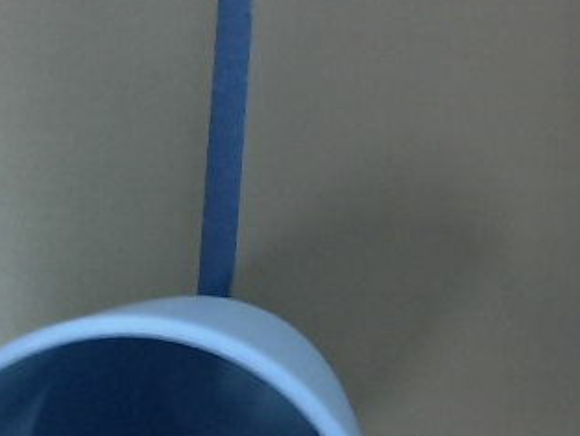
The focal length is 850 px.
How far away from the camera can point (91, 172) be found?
23.6 centimetres

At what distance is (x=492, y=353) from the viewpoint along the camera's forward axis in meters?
0.235

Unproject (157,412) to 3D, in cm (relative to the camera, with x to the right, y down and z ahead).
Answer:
(-3.5, 5.1, 22.9)

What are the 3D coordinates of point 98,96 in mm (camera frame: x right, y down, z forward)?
(-53, -33, 236)

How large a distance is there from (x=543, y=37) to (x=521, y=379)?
94 mm

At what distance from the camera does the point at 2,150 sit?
236 millimetres

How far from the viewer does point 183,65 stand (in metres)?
0.235

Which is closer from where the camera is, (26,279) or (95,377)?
(95,377)

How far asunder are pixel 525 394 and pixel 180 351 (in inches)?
3.72

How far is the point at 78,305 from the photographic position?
23.6 cm

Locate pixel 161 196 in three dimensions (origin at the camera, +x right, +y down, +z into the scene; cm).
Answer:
(-3.5, -0.6, 23.5)

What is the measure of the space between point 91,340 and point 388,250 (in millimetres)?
83

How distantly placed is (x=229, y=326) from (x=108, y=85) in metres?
0.098

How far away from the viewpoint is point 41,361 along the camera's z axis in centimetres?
16.5

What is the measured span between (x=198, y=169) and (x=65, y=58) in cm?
4.8

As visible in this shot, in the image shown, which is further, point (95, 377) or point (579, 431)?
point (579, 431)

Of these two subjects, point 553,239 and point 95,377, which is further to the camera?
point 553,239

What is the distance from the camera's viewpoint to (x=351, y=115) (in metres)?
0.235

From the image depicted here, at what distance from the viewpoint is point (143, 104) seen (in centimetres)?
23.5

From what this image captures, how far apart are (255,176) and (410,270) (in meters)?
0.050

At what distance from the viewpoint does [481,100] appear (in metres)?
0.234
